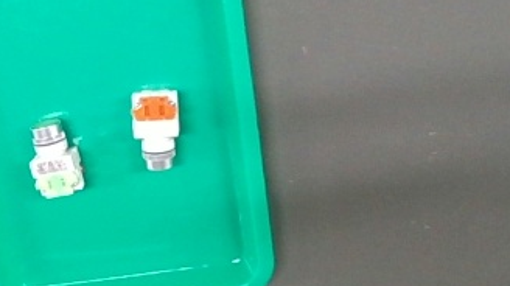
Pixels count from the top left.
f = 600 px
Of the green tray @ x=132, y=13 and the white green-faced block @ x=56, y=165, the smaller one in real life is the white green-faced block.
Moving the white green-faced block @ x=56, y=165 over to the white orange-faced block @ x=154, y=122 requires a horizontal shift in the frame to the right.
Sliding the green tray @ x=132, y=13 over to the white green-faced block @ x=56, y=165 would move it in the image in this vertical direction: down.
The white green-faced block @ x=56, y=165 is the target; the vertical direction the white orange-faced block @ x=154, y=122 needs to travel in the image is down.
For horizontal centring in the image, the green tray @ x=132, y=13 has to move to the right.
